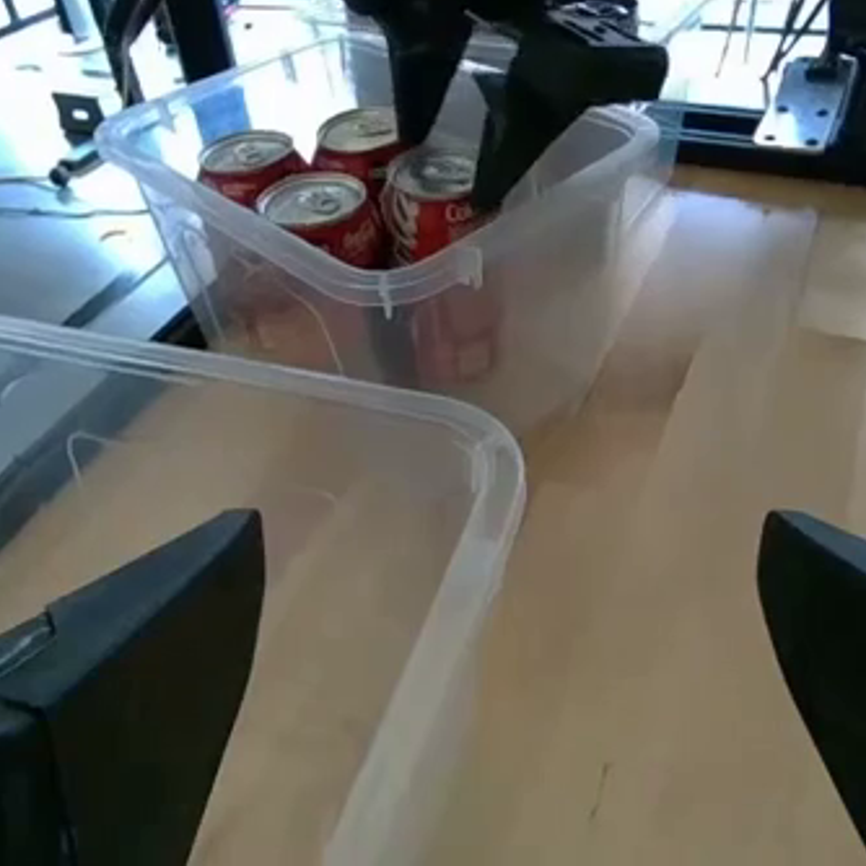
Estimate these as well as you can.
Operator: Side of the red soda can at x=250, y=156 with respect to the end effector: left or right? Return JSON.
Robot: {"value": "left"}
